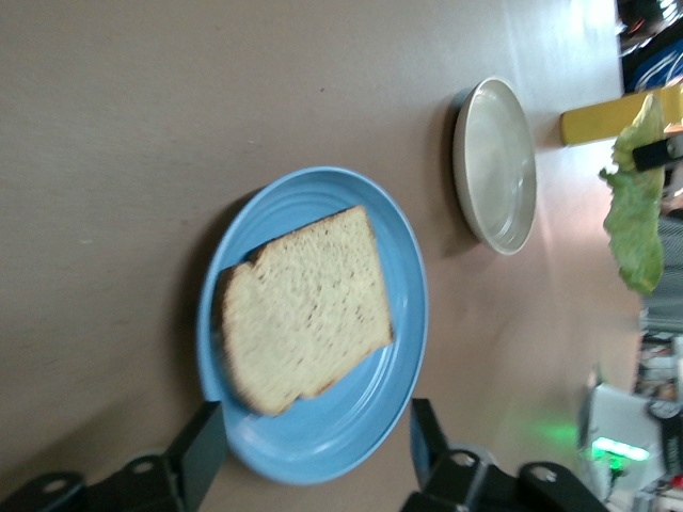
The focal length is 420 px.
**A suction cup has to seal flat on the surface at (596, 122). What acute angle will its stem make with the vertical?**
87°

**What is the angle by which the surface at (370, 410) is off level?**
36°

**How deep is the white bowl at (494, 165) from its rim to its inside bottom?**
2.0 centimeters

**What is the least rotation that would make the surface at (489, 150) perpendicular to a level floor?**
88°

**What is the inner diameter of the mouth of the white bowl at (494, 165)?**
20.1 centimeters

